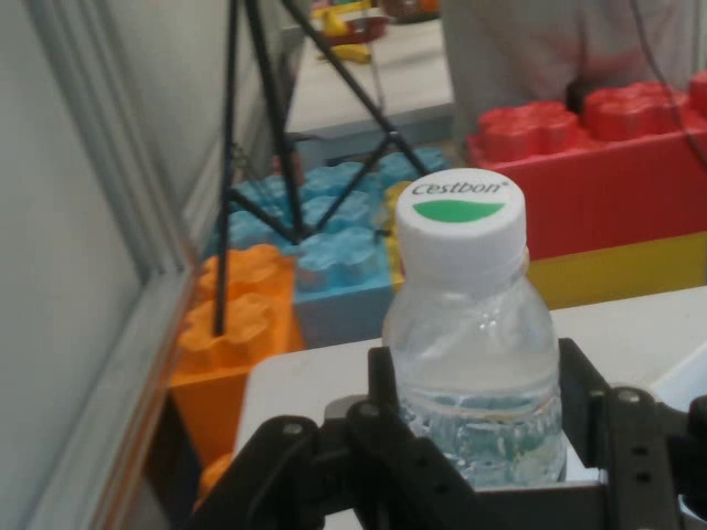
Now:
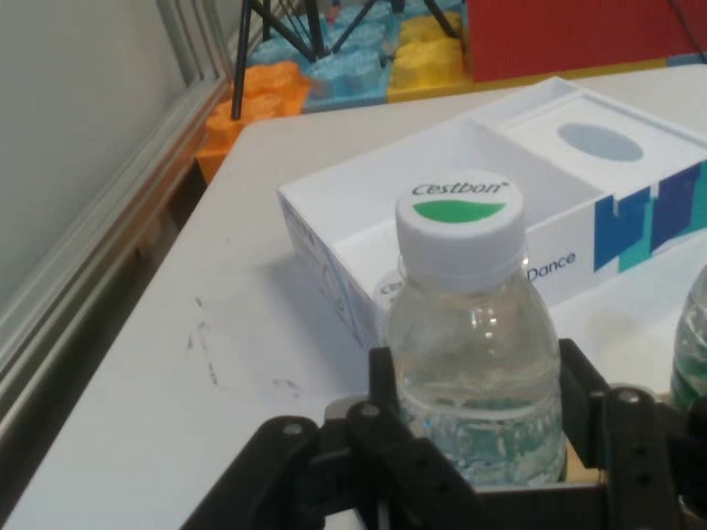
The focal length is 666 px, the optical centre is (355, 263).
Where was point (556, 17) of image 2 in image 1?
[586, 194]
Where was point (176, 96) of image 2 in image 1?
[133, 303]
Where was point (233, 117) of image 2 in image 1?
[216, 333]
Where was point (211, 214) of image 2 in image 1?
out of view
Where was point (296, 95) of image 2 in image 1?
[280, 286]
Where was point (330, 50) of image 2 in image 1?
[313, 229]
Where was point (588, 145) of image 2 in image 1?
out of view
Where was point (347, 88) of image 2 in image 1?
[343, 277]
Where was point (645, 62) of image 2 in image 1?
[685, 236]
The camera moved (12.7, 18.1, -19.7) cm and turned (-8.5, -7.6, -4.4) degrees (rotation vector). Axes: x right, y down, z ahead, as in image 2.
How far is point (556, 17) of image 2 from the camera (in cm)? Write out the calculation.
Same point in image 1: (586, 194)
Lens distortion: small
Corrected for the turn = (586, 194) rotated by (8.5, 7.6, 4.4) degrees = (707, 108)
Shift in x = 707 − 556 = 151 px
Pixels from centre = 707 − 355 = 352 px
Depth = (focal length × move right − pixels from centre × move ahead) ÷ shift = (666 × 12.7 − 352 × (-19.7)) ÷ 151 = (8458.2 − (-6934.4)) ÷ 151 = 15392.6 ÷ 151 = 101.9 cm
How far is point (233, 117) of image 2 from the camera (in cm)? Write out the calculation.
Same point in image 1: (216, 333)
Lens distortion: small
Corrected for the turn = (216, 333) rotated by (8.5, 7.6, 4.4) degrees = (306, 226)
Shift in y = 226 − 117 = 109 px
Pixels from centre = 226 − 263 = -37 px
Depth = (focal length × move down − pixels from centre × move ahead) ÷ shift = (666 × 18.1 − (-37) × (-19.7)) ÷ 109 = (12054.6 − 728.9) ÷ 109 = 11325.7 ÷ 109 = 103.9 cm
